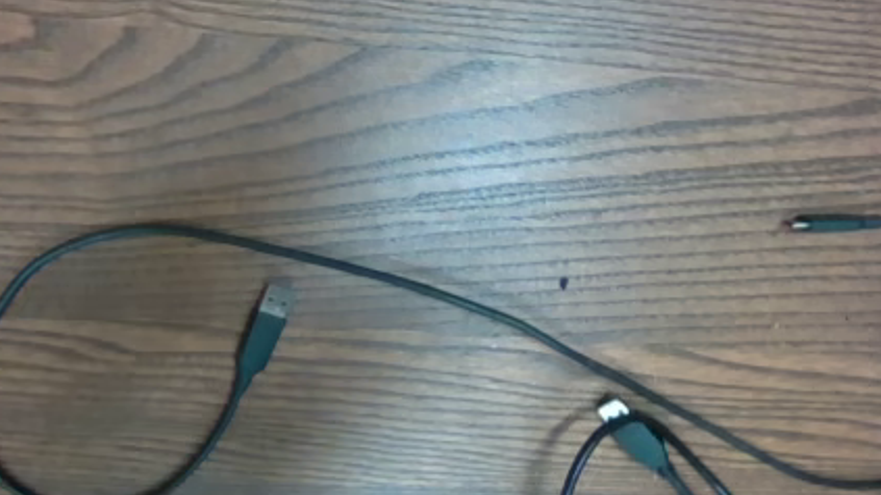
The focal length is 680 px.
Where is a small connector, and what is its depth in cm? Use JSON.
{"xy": [644, 446], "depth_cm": 31.8}
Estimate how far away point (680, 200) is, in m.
0.304
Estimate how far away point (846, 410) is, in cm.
32.9
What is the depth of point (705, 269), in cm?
31.1
